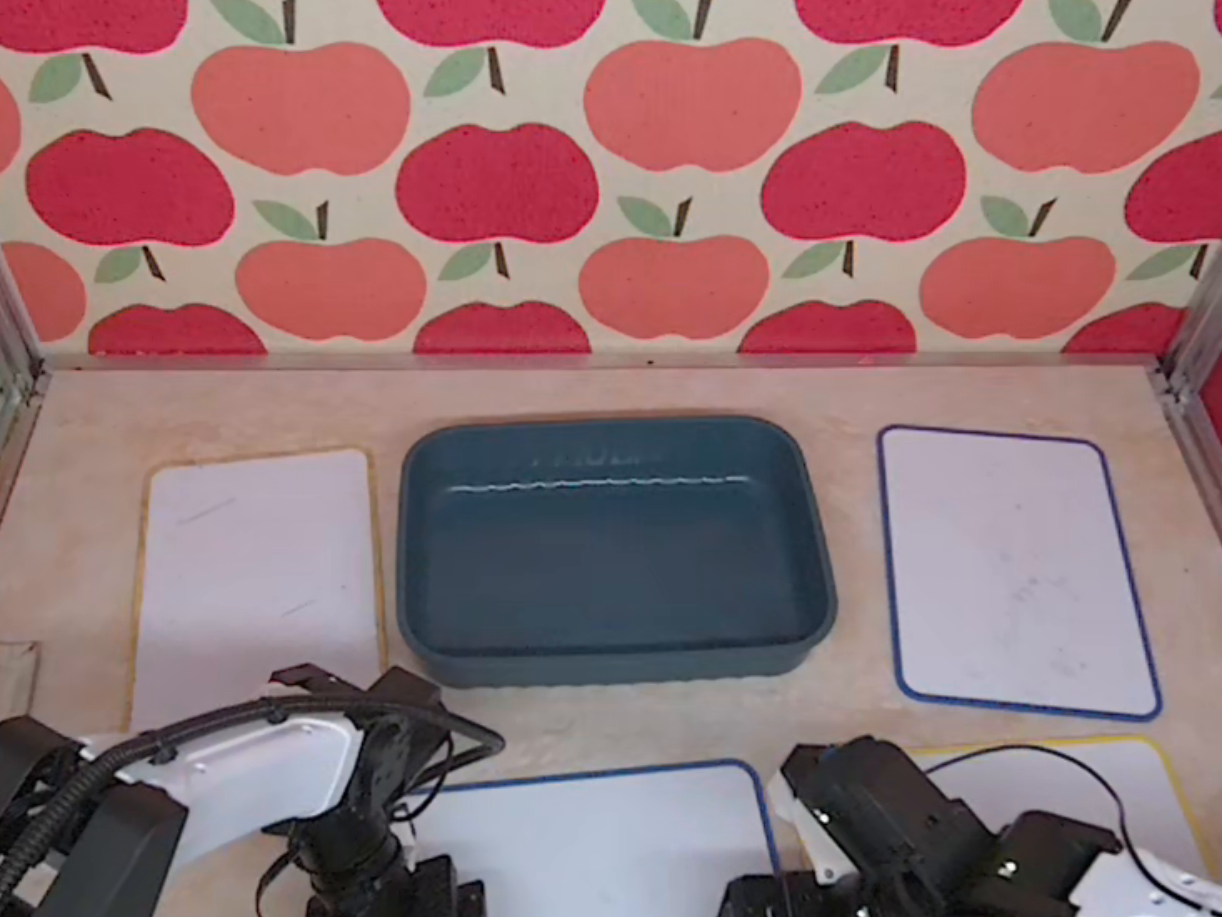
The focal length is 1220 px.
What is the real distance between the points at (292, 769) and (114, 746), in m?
0.105
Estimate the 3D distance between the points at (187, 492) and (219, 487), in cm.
2.9
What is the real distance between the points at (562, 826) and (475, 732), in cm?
18.9
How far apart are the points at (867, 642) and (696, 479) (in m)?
0.215
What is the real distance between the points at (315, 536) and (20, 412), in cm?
38.9
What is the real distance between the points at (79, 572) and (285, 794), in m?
0.544
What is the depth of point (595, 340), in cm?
126.3
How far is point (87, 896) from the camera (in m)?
0.471
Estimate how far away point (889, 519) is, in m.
1.109
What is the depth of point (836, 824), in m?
0.685
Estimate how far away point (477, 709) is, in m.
0.982
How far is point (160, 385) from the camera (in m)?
1.223
